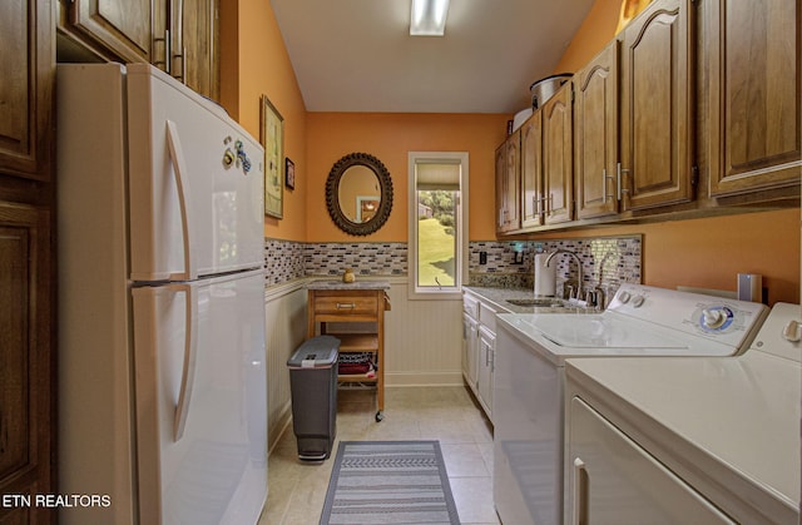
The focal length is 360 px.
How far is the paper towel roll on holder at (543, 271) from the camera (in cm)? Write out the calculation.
Opposite edges: (545, 252), (545, 297)
Physical size ≈ 33.5 cm
Size in the image = 297 - 252 = 45 px
Depth = focal length × physical size / size in the image = 360 × 33.5 / 45 = 268.0 cm
